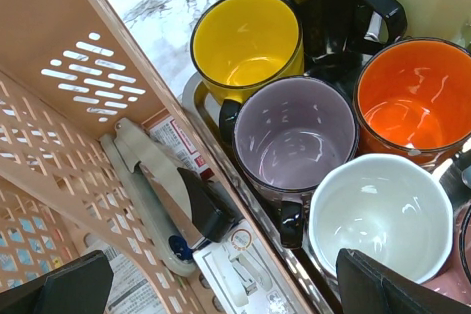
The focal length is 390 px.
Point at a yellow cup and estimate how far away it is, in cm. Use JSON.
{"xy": [248, 37], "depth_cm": 35.2}
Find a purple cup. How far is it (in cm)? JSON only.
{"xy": [296, 130], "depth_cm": 34.9}
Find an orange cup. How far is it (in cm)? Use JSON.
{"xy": [423, 90], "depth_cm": 31.6}
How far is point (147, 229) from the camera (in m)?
0.326
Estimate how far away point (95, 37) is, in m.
0.269
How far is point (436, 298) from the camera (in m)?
0.095
